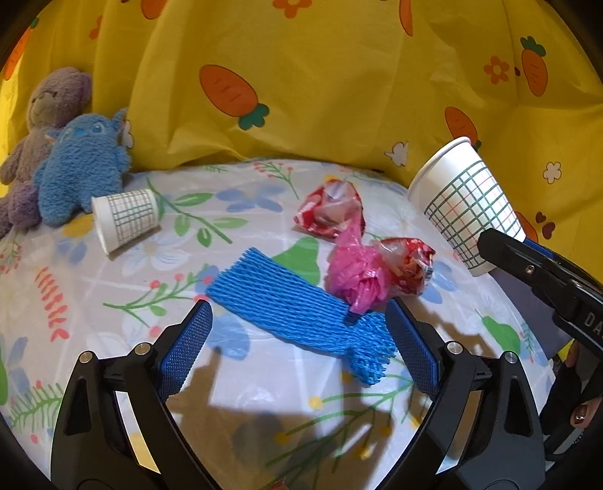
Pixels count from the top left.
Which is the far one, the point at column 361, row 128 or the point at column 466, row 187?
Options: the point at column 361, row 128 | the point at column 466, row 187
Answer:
the point at column 361, row 128
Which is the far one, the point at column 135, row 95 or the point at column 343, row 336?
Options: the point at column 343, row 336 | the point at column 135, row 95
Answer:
the point at column 135, row 95
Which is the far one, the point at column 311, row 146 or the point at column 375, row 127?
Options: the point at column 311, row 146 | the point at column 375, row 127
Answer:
the point at column 311, row 146
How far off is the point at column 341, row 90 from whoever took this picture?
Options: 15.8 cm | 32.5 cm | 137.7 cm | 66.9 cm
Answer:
32.5 cm
